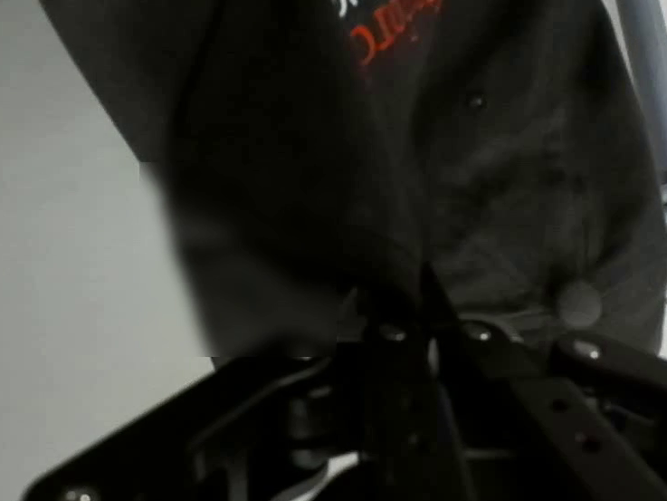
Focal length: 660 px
What depth does the camera see the point at (156, 347) at (cm)? Round it. Answer: 86 cm.
Now determine: the point at (11, 346) or the point at (431, 446), which is farther from the camera? Answer: The point at (11, 346).
How far away does the point at (19, 131) sit from the point where this was shot (cm)? Round it. Answer: 107 cm.
So how far away from us is the point at (44, 85) in this picture (cm)? Round it. Answer: 107 cm.
Quick check: how far is the point at (19, 131) from the point at (431, 446) (cm)? Round it. Answer: 115 cm.
How far back from the lens is the point at (89, 205) (cm)? Round it. Answer: 97 cm.
What depth would a depth sensor at the camera report for the point at (16, 218) (cm)? Round it. Answer: 104 cm.
